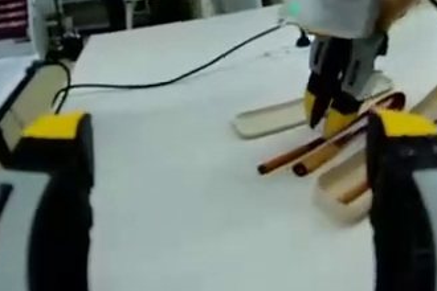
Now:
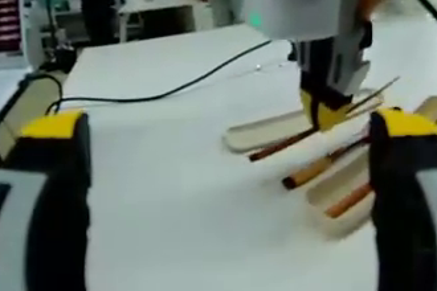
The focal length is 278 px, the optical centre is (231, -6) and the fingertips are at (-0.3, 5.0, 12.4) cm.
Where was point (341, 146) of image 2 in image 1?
[350, 131]
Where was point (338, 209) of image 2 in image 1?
[350, 195]
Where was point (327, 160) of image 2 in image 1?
[336, 147]
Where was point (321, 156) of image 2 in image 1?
[330, 142]
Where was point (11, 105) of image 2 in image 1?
[18, 92]
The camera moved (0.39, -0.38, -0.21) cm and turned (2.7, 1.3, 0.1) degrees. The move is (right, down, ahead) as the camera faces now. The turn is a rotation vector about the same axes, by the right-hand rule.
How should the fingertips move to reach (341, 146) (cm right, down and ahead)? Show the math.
Match in image 1: (350, 131)
Lens distortion: too large to triangulate
Estimated depth ~ 26.5 cm
Right of the camera ~ 12.6 cm
Down from the camera ~ 17.5 cm
From the fingertips = (right, down, depth) - fingertips = (12.6, 17.5, 26.5) - (-0.3, 5.0, 12.4) = (12.9, 12.5, 14.1) cm
Between the fingers? no
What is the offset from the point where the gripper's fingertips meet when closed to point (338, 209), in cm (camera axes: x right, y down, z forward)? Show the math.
Match in image 1: (350, 195)
Lens distortion: too large to triangulate
Estimated depth ~ 16.7 cm
Right of the camera ~ 8.9 cm
Down from the camera ~ 18.0 cm
From the fingertips = (right, down, depth) - fingertips = (8.9, 18.0, 16.7) - (-0.3, 5.0, 12.4) = (9.2, 13.0, 4.3) cm
Between the fingers? no
